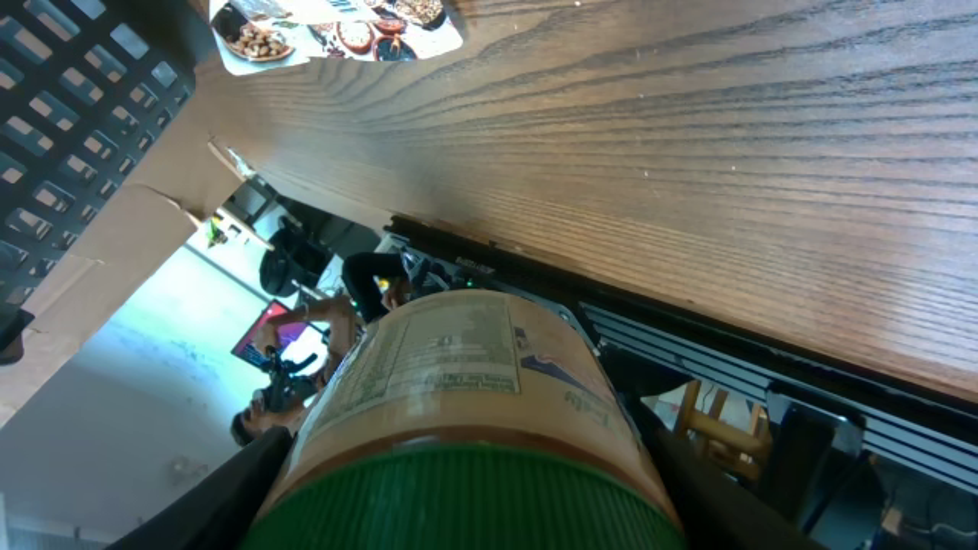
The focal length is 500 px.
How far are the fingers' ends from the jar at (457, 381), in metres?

approx 0.027 metres

